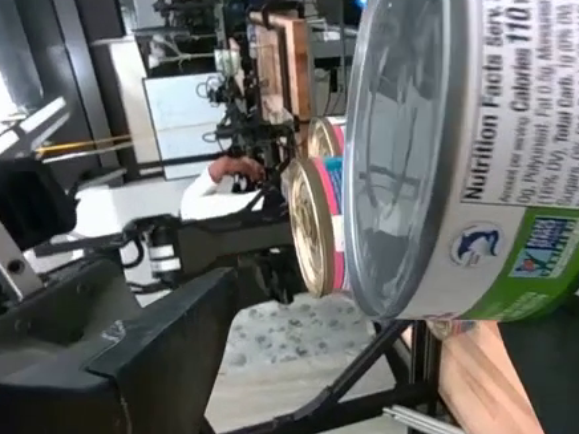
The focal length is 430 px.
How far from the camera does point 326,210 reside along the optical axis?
0.231 m

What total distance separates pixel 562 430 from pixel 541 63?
0.221ft

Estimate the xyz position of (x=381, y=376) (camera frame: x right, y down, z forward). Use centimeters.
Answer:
(68.9, 118.2, 315.2)

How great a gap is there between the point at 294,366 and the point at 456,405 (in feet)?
8.961

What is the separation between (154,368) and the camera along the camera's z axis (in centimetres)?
6.9

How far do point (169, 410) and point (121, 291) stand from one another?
0.433 feet

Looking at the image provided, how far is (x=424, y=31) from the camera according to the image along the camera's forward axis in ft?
0.226

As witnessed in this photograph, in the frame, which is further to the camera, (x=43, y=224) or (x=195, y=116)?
(x=195, y=116)

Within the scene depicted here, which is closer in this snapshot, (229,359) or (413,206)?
(413,206)

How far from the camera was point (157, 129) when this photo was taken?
385.2 cm

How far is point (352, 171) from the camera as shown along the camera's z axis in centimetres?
10.9

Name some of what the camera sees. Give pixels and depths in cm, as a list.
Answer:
- green-labelled tin (533, 153): 6.1 cm

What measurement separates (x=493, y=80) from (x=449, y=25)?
0.010m

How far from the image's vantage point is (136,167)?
13.641 feet

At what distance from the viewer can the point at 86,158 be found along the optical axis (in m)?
4.158

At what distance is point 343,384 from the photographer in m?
0.718

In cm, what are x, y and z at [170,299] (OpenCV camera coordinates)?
(-2.3, 1.6, 8.7)

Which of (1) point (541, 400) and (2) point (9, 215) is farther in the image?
(2) point (9, 215)
